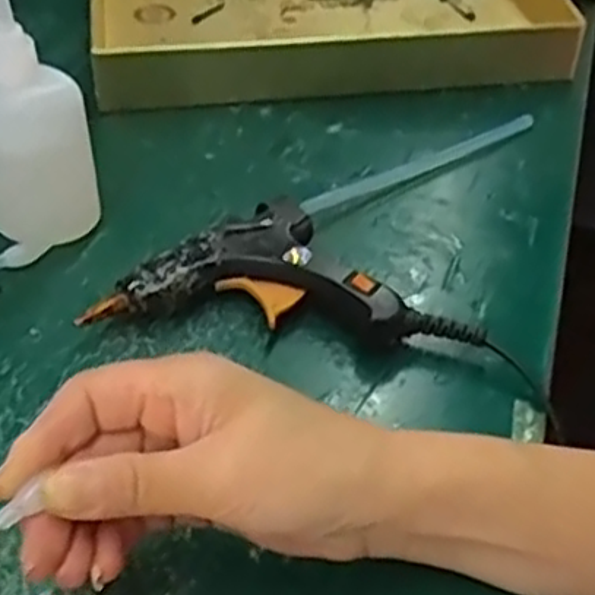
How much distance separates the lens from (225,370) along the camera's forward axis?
0.964ft

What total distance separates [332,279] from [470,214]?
0.11 m

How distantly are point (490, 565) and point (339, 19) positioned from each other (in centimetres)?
43.9

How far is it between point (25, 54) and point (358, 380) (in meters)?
0.20

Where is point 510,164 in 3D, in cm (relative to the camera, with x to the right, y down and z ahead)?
(12.5, -7.8, 51.9)

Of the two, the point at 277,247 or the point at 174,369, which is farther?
the point at 277,247

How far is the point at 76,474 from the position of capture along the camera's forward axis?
273 mm

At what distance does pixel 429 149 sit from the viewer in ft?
1.71

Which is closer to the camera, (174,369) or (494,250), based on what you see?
(174,369)

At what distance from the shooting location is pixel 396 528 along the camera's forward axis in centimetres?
29.4

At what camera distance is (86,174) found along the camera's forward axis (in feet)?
1.44

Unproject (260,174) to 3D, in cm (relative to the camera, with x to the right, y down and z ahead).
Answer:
(-2.0, -6.8, 49.6)

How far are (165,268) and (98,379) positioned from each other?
128mm

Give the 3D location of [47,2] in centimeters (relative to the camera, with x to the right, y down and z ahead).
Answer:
(-18.3, -21.6, 65.7)

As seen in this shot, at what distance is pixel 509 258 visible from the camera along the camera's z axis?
459 millimetres

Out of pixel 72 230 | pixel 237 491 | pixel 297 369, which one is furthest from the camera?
pixel 72 230

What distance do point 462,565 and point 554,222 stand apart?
22.6 cm

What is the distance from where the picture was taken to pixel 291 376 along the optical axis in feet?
1.32

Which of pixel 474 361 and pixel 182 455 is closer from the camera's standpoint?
pixel 182 455

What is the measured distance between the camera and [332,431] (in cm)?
28.9

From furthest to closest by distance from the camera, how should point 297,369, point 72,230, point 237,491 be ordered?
point 72,230 → point 297,369 → point 237,491

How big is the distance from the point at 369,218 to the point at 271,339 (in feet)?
0.35

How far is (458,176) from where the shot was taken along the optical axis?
508 mm
